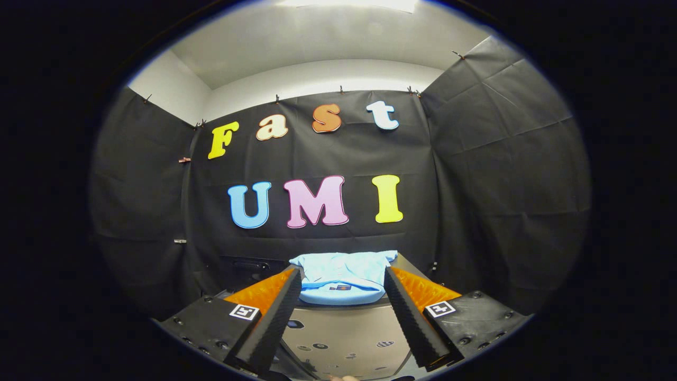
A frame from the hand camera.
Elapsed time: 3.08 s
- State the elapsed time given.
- 3.08 s
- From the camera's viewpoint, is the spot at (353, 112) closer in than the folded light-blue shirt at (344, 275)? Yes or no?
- No
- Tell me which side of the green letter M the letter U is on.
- The M is actually pink or purple, not green, and the U is to its left.
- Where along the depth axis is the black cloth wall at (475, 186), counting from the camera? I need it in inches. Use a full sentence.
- The image puts the black cloth wall at (475, 186) at a depth of 25.5 inches.
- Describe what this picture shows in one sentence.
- A fisheye view shows a gripper's two jaws on either side of a folded light-blue garment, with colourful letters spelling "Fast UMI" on black cloth behind it.
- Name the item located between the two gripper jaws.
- It is a folded light-blue piece of clothing.
